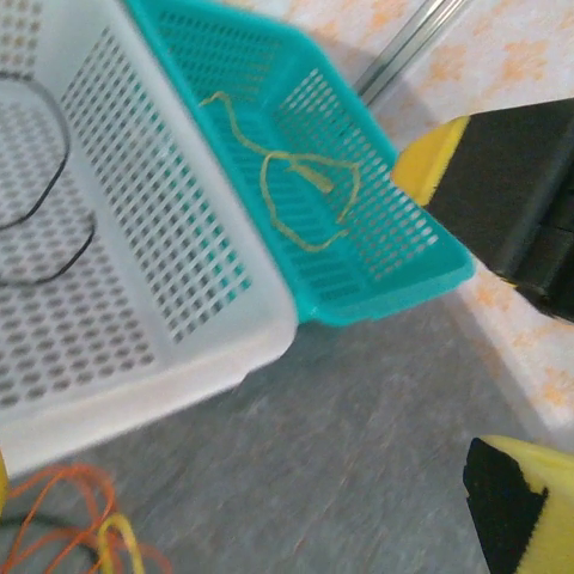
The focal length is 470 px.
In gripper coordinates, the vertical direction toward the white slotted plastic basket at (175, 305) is down.
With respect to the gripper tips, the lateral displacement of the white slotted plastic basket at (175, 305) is 4 centimeters left.
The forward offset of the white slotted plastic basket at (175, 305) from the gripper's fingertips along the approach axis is 23 centimeters.
